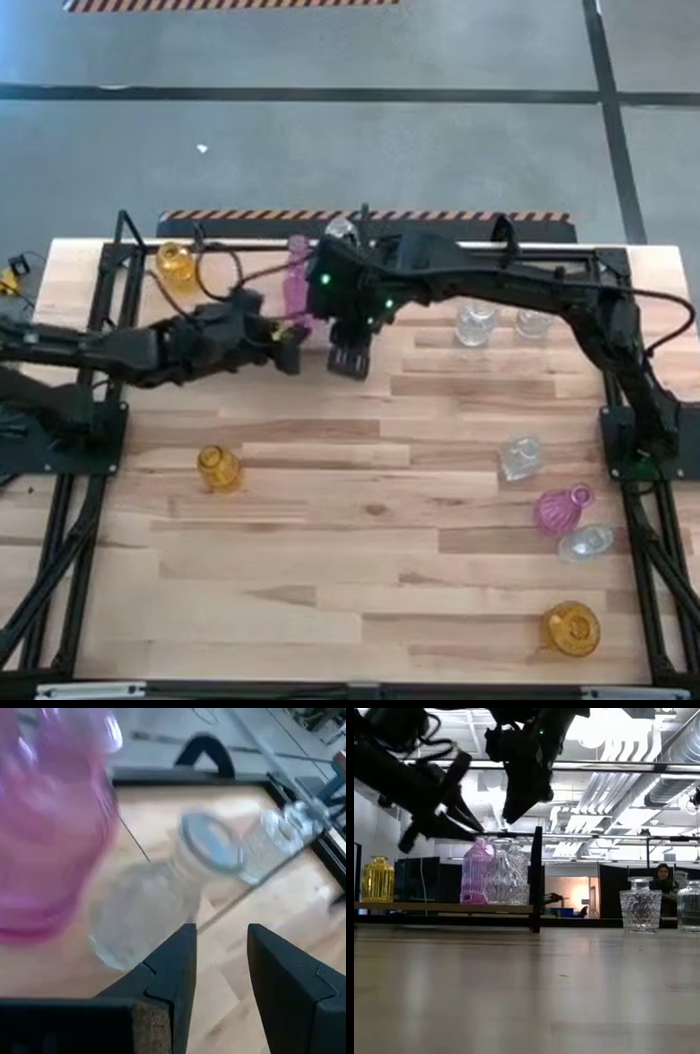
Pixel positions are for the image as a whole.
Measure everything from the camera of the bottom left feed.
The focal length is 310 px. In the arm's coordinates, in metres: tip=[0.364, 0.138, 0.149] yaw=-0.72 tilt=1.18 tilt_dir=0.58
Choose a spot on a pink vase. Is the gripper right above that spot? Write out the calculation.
Pink vase: pixel (33, 814)
Going straight down, the gripper lands at: (108, 1029)
Gap right in the picture: about -0.077 m
Gap up in the picture: about 0.054 m
Picture right, in the arm's axes = (cos(yaw), sin(yaw)) = (cos(-0.72), sin(-0.72)) = (0.752, -0.659)
Picture up, in the arm's axes = (-sin(yaw), cos(yaw)) = (0.659, 0.752)
Move = gap right * picture right + gap up * picture up = -0.077 * (0.752, -0.659) + 0.054 * (0.659, 0.752) = (-0.022, 0.091) m
Goal = tip + move = (0.364, 0.138) + (-0.022, 0.091) = (0.342, 0.229) m
Distance to move = sqrt((-0.022)^2 + 0.091^2) = 0.094 m
Lined up (within 0.02 m)? 0.094 >= 0.02, so no
